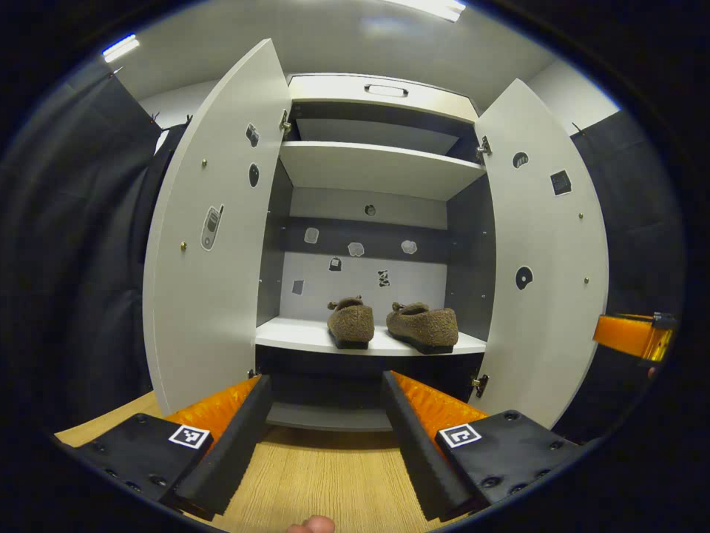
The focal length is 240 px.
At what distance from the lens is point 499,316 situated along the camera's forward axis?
1.373ft

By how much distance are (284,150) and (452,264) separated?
598mm

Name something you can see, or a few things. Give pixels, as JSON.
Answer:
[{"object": "wooden floor", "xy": [327, 480]}, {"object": "handle", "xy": [386, 91]}]

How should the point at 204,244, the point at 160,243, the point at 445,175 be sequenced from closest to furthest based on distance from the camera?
the point at 160,243 → the point at 204,244 → the point at 445,175

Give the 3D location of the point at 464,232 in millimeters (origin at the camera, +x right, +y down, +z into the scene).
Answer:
(318, -109, 625)

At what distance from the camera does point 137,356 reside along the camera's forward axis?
24.80 inches

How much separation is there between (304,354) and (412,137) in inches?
32.74

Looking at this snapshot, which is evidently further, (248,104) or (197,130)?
(248,104)

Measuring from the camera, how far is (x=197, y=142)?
0.16m

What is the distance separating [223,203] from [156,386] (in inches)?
9.79

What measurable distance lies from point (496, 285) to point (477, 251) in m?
0.14

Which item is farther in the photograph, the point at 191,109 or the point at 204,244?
the point at 191,109

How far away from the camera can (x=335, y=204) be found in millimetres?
718

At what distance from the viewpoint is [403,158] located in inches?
19.63

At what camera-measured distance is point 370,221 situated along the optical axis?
72.6 centimetres

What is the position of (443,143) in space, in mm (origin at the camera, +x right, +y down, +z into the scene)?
(291, -436, 617)

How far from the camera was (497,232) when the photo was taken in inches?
17.80

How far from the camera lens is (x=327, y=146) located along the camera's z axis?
1.559 feet
